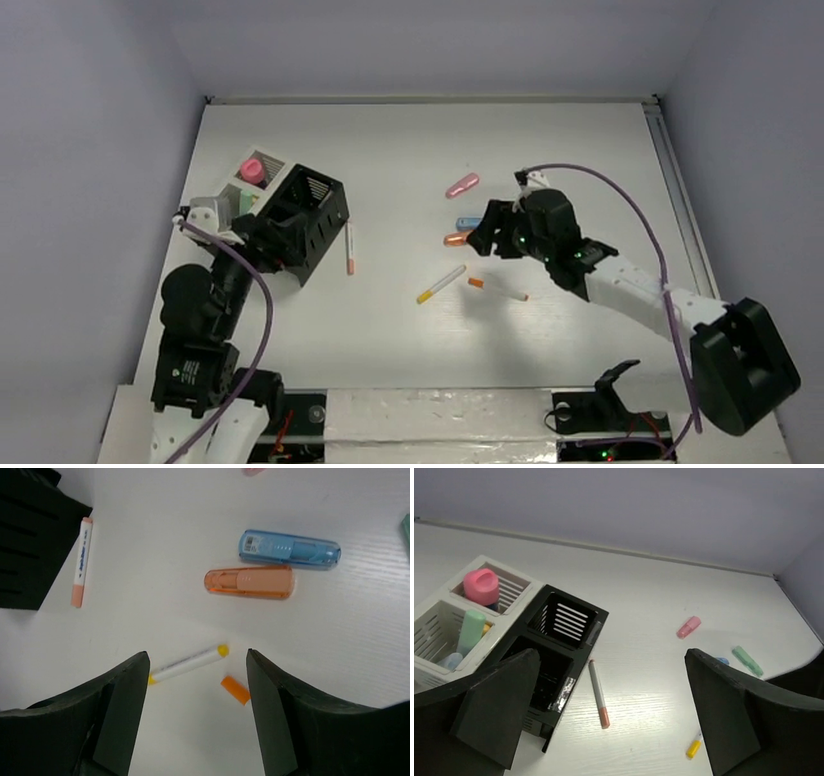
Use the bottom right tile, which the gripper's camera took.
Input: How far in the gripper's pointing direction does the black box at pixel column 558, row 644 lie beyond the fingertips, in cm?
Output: I'd say 10.1 centimetres.
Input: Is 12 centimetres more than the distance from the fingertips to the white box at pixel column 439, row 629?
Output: no
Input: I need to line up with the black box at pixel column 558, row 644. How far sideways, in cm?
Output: Should be 7.3 centimetres left.
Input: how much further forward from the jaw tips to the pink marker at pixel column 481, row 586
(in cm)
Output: 15.8 centimetres along the approach axis.
